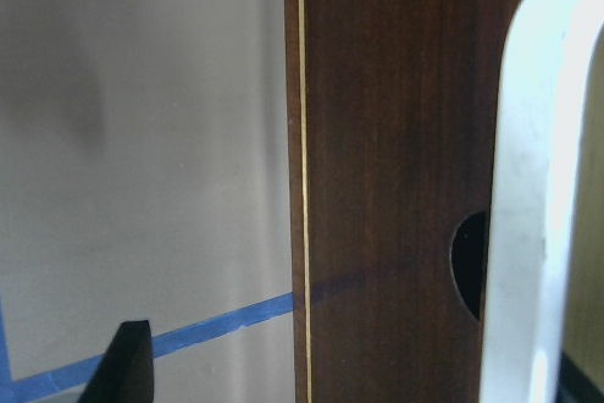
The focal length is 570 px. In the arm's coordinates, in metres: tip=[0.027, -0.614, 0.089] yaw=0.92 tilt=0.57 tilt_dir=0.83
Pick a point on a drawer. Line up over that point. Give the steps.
Drawer: pixel (395, 76)
Spot straight below the gripper: (188, 234)
Gap right in the image ~ 0.048 m
Gap up in the image ~ 0.068 m
Image right, in the arm's axes = (cos(yaw), sin(yaw)) = (cos(0.92), sin(0.92)) = (0.606, 0.796)
Image up, in the arm's axes = (-sin(yaw), cos(yaw)) = (-0.796, 0.606)
Move = gap right * image right + gap up * image up = 0.048 * (0.606, 0.796) + 0.068 * (-0.796, 0.606) = (-0.025, 0.079) m
Goal = tip + move = (0.027, -0.614) + (-0.025, 0.079) = (0.002, -0.535) m
Length of the move = sqrt((-0.025)**2 + 0.079**2) = 0.083 m
Lined up to begin with (within 0.02 m)? 0.083 >= 0.02, so no
